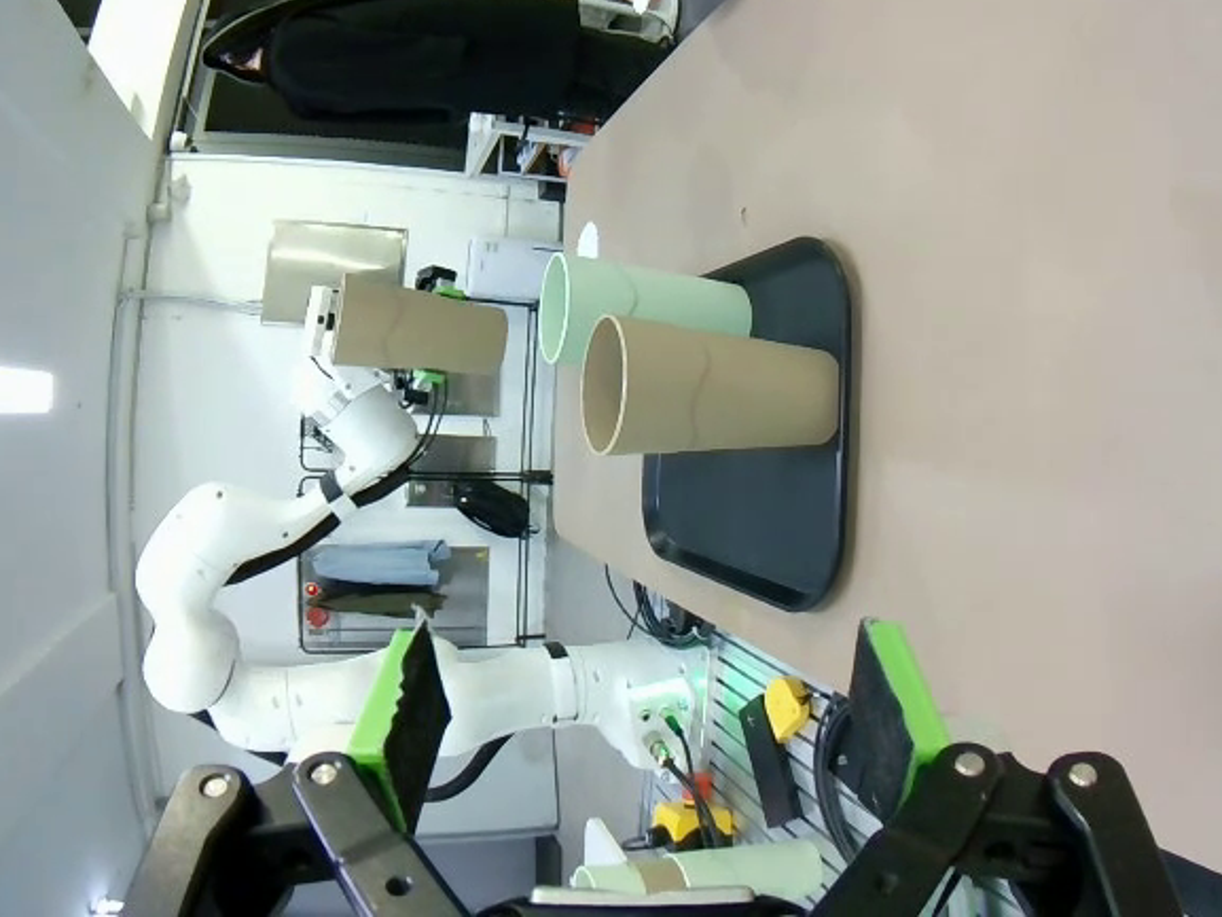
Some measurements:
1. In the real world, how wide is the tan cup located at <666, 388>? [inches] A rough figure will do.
Roughly 3 in
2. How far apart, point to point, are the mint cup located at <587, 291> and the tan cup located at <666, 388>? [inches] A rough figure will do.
Roughly 6 in
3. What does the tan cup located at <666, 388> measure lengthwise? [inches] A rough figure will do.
Roughly 7 in
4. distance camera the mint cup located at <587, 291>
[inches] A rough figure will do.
Roughly 22 in
